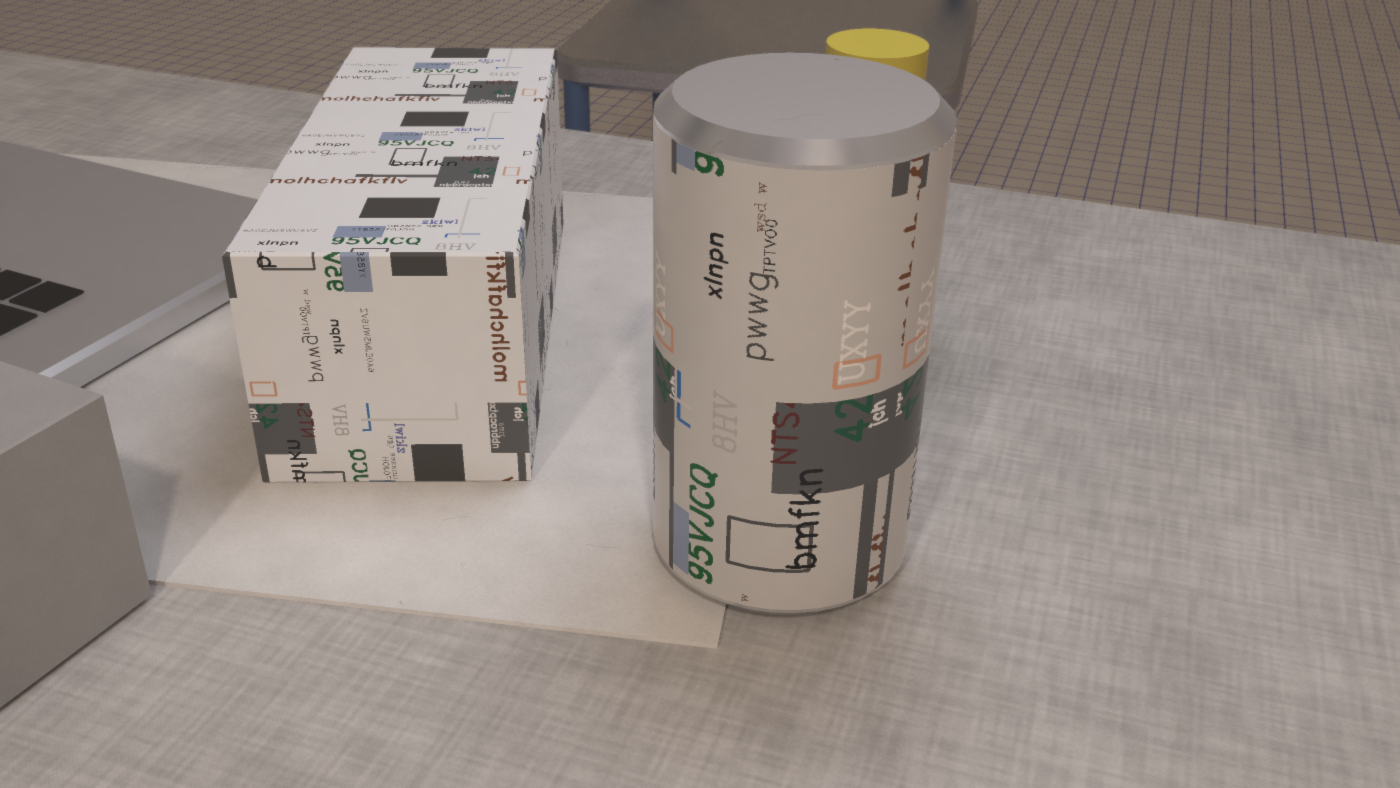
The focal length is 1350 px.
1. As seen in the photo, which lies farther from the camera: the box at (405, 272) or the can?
the box
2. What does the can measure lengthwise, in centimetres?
13.2 cm
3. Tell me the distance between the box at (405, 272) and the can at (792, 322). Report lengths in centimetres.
11.2 cm
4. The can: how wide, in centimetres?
6.3 cm
